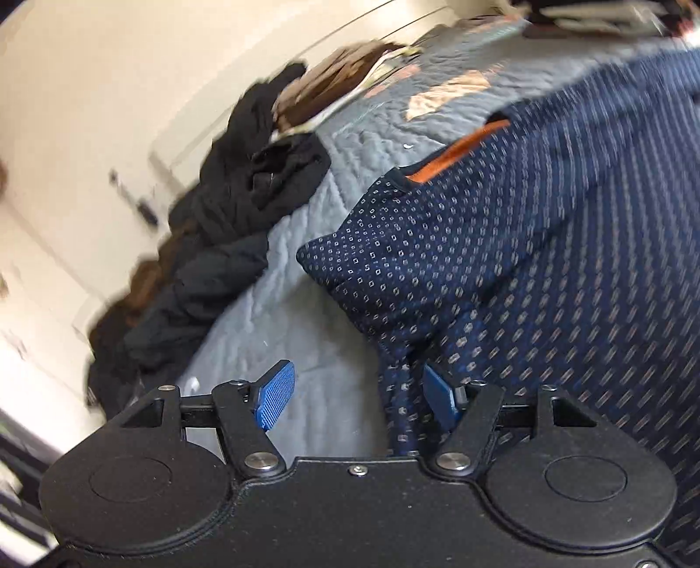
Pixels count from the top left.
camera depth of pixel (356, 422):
199 mm
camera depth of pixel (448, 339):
186 mm
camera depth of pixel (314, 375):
252 mm
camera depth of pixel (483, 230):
226 mm
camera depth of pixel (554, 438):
61 mm
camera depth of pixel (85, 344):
1505 mm
